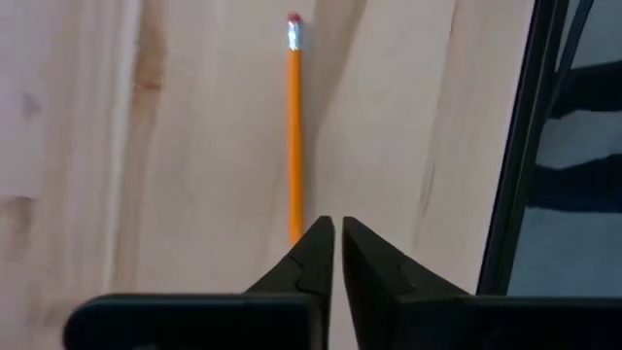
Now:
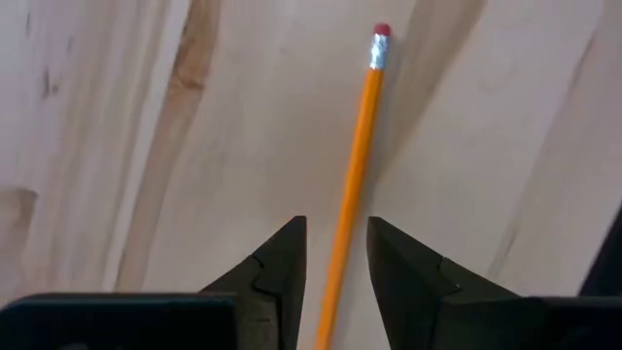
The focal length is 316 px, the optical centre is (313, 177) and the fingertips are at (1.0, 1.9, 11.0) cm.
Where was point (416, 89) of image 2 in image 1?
[330, 62]
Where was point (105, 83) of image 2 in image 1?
[79, 96]
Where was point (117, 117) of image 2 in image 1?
[93, 123]
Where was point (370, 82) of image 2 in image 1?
[292, 61]
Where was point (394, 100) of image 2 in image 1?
[314, 73]
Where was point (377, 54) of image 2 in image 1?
[294, 37]
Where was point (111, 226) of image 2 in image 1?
[102, 219]
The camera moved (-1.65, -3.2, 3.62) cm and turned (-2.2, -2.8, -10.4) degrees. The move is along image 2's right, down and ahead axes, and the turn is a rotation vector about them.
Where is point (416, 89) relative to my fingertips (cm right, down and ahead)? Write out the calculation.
In image 1: (330, 62)
Lens distortion: small
Corrected for the turn = (330, 62) rotated by (2.2, 2.8, 10.4) degrees = (368, 54)
Parallax in x = 368 − 416 = -48 px
Pixels from centre = 368 − 313 = 55 px
Depth = (focal length × move right − pixels from centre × move ahead) ÷ parallax = (316 × (-1.65) − 55 × 3.62) ÷ (-48) = (-521.4 − 199.1) ÷ (-48) = -720.5 ÷ (-48) = 15.0 cm
Right of the camera = (x − centre x) × depth ÷ focal length = (416 − 313) × 15.0 ÷ 316 = 4.9 cm
Down from the camera = (y − centre y) × depth ÷ focal length = (89 − 177) × 15.0 ÷ 316 = -4.2 cm
From the fingertips = (right, down, depth) − fingertips = (4.9, -4.2, 15.0) − (1.0, 1.9, 11.0) = (3.9, -6.1, 4.0) cm
Between the fingers? no
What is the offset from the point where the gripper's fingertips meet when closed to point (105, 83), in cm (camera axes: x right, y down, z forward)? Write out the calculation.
In image 1: (79, 96)
Lens distortion: small
Corrected for the turn = (79, 96) rotated by (2.2, 2.8, 10.4) degrees = (118, 47)
Parallax in y = 47 − 83 = -36 px
Pixels from centre = 47 − 177 = -130 px
Depth = (focal length × move down − pixels from centre × move ahead) ÷ parallax = (316 × (-3.2) − (-130) × 3.62) ÷ (-36) = (-1011.2 − (-470.6)) ÷ (-36) = -540.6 ÷ (-36) = 15.0 cm
Right of the camera ≈ -10.0 cm
Down from the camera ≈ -4.6 cm
From the fingertips = (right, down, depth) − fingertips = (-10.0, -4.6, 15.0) − (1.0, 1.9, 11.0) = (-11.0, -6.5, 4.0) cm
Between the fingers? no
